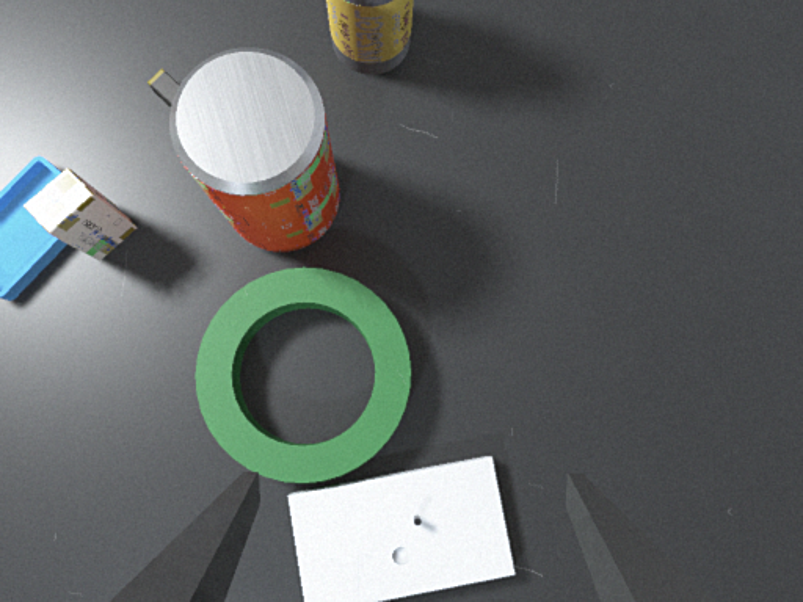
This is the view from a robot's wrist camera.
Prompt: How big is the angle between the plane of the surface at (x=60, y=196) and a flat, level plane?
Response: 0°

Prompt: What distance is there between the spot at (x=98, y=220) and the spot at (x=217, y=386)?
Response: 4 inches

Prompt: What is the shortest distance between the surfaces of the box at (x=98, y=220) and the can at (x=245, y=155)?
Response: 2 inches

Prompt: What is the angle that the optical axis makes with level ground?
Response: 81°

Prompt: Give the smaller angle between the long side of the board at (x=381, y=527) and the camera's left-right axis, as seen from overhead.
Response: 10°

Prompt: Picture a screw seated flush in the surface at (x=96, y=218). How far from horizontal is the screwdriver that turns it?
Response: 0°

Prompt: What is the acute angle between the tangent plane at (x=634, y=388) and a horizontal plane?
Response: 0°

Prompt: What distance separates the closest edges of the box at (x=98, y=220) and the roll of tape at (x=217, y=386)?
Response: 3 inches

